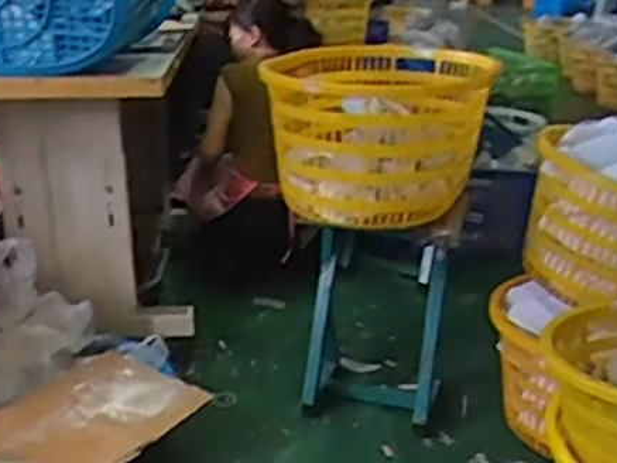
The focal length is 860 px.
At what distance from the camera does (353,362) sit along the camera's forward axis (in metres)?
2.16

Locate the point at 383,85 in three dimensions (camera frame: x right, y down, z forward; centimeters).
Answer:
(17.3, -33.8, 199.6)

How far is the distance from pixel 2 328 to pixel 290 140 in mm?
777

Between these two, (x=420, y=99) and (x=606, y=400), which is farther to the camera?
(x=420, y=99)

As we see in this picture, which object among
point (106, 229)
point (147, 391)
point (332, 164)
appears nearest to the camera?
point (332, 164)

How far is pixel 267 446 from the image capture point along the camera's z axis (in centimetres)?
185.1

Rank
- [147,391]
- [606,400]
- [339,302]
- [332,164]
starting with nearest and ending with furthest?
[606,400]
[332,164]
[147,391]
[339,302]

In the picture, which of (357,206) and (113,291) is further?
(113,291)

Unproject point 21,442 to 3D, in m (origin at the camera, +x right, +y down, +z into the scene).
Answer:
(-0.545, 0.401, 1.634)

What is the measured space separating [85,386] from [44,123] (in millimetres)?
578

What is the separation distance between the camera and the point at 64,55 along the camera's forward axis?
5.469ft

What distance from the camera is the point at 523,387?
6.013ft

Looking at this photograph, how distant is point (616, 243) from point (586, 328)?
17.1 centimetres

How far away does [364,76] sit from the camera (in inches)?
80.05

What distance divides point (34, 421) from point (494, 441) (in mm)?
949

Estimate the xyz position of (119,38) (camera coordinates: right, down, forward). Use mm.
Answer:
(-373, -380, 1695)

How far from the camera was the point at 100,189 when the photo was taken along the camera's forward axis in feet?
6.46

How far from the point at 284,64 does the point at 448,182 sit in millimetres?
447

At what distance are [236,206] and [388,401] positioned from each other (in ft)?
2.37

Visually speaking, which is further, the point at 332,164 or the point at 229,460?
the point at 229,460

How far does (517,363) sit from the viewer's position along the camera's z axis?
183.4 centimetres

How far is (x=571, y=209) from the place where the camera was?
1.68 m

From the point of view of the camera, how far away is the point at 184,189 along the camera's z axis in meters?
2.72
